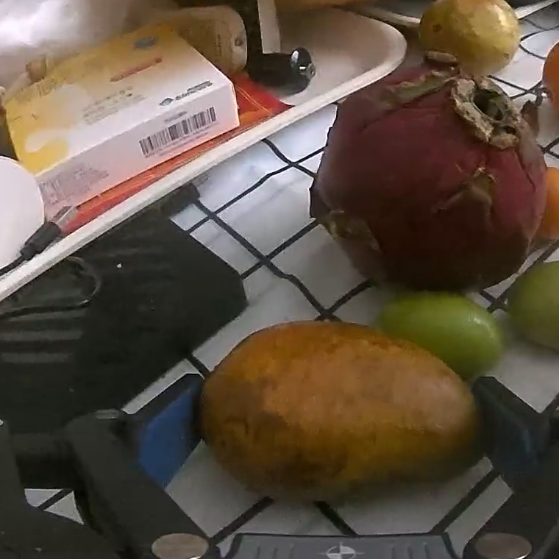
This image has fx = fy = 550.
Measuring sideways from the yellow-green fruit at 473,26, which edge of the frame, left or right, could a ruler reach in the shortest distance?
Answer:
right
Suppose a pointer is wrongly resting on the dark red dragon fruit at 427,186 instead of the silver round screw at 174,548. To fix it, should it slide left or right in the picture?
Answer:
left
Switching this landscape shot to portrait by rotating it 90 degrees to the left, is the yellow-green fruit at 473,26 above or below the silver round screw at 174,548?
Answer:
above
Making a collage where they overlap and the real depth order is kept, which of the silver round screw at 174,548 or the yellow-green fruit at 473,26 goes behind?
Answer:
the yellow-green fruit
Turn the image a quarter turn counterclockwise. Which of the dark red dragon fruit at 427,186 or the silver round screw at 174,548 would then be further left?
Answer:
the dark red dragon fruit
